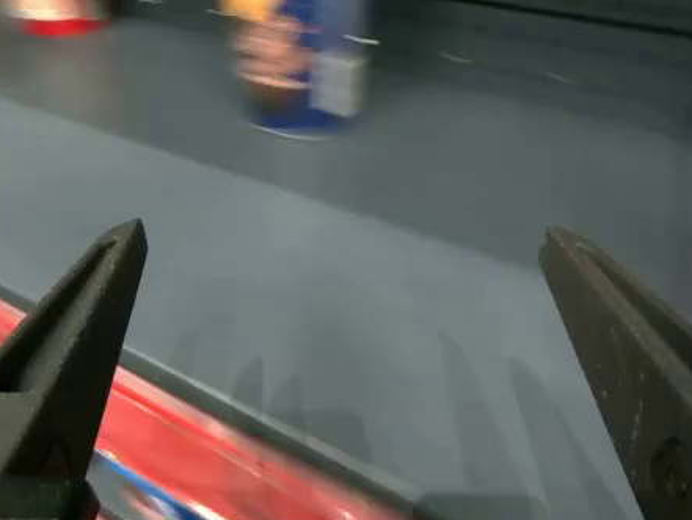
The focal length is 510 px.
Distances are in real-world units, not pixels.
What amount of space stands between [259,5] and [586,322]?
0.237 metres

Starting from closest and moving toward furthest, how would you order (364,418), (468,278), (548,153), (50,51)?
(364,418) < (468,278) < (548,153) < (50,51)

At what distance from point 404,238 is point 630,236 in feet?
0.359

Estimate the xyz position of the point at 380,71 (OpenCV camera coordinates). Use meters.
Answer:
(0.024, -0.132, 0.359)

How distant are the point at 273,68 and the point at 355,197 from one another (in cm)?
9.2

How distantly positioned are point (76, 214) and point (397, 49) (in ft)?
0.840

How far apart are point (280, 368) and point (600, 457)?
116mm

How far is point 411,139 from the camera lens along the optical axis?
1.001 ft

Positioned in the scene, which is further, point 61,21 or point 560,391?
point 61,21

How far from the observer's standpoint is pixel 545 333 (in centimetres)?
21.4

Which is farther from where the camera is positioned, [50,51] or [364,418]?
[50,51]

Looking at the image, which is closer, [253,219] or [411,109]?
[253,219]

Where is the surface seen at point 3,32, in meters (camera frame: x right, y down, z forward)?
(-0.293, -0.195, 0.414)

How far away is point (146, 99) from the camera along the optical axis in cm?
33.2

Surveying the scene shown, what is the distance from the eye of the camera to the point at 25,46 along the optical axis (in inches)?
15.43

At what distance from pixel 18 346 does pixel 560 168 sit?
11.03 inches

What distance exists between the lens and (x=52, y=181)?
26.6 cm

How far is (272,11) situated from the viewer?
0.267 meters

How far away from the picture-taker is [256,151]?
292mm

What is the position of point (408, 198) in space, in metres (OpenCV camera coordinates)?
(0.032, -0.032, 0.269)

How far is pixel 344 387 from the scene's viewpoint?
19.3 centimetres

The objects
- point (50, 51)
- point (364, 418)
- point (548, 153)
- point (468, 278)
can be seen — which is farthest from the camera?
point (50, 51)

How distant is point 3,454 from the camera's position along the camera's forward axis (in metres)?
0.062
